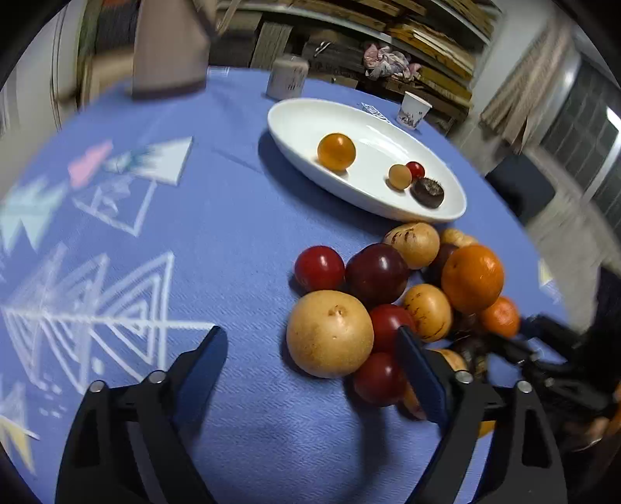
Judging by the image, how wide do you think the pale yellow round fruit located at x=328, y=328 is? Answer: Edge to edge, the pale yellow round fruit located at x=328, y=328 spans 4.2 centimetres.
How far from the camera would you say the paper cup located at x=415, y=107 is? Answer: The camera sees the paper cup located at x=415, y=107 at a depth of 42.7 centimetres.
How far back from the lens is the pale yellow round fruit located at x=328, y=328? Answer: From where the picture was taken, the pale yellow round fruit located at x=328, y=328 is about 10.3 centimetres away.
